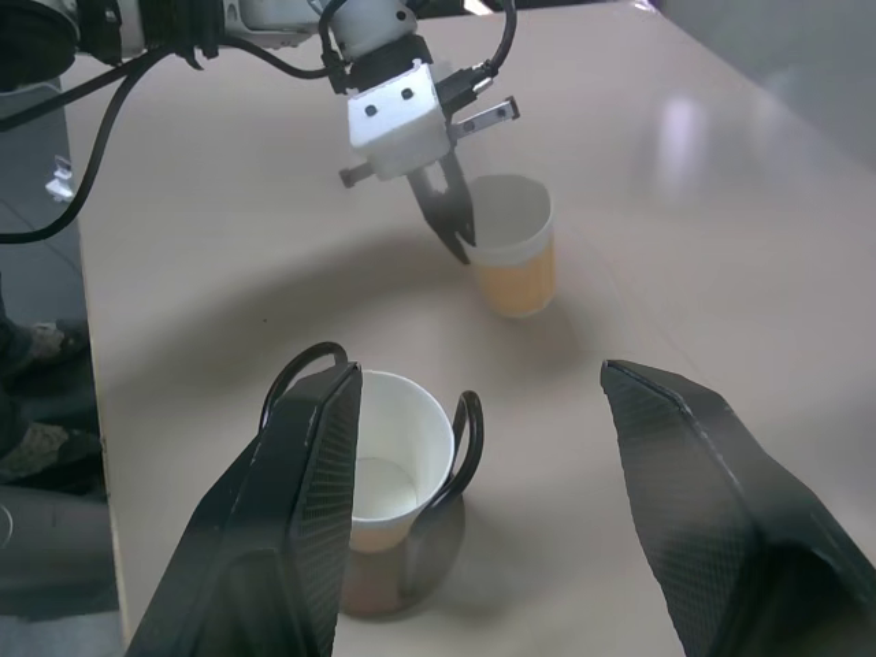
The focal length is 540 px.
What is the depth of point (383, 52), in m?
0.301
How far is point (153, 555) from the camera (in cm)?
29.2
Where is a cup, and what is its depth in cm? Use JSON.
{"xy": [513, 245], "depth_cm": 33.6}
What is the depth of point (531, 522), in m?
0.317
